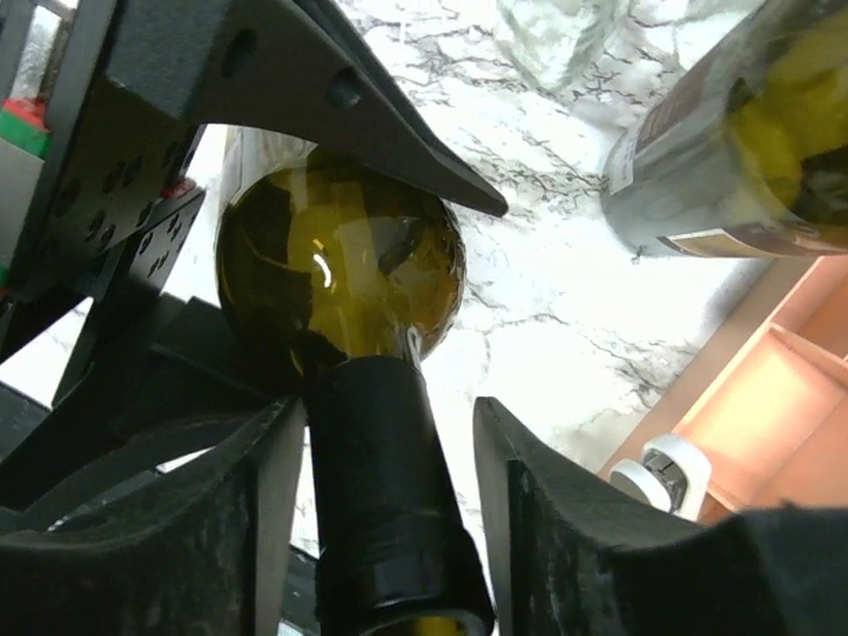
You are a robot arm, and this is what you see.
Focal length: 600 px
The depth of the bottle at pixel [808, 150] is 13.6 cm.
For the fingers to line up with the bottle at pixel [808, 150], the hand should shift 9.6 cm to the right.
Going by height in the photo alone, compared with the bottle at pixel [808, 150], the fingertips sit lower.
